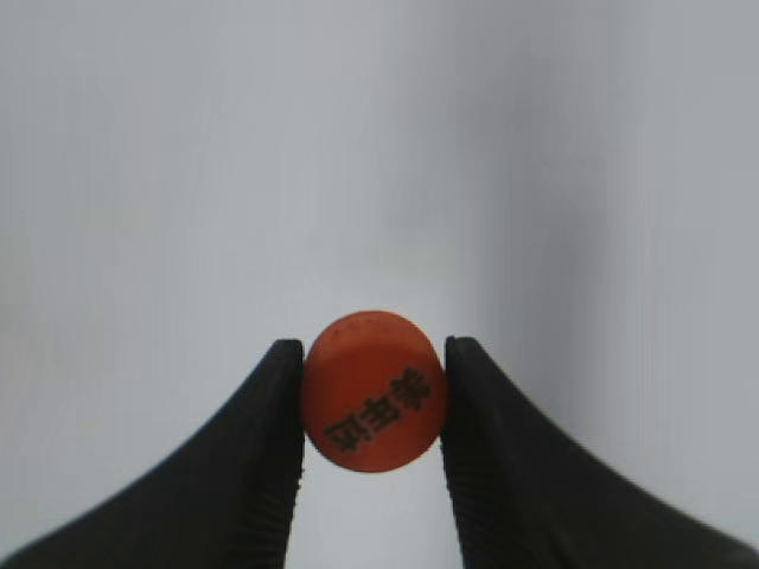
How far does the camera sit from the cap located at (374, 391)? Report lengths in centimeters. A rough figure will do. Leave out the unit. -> 11
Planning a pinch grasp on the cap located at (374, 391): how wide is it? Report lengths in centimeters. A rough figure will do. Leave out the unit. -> 3
